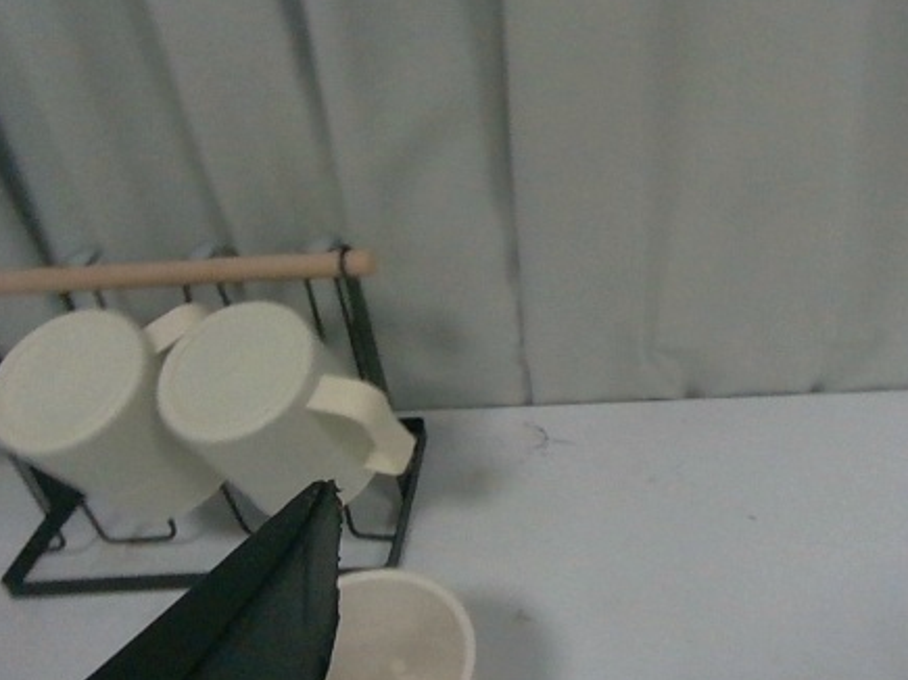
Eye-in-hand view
Which direction, left or right, aligns the end effector with the cup at <67, 405>?
Answer: left
In the direction the gripper is pointing, how far off is the cup at <67, 405>? A rough figure will do.
Answer: 22 cm
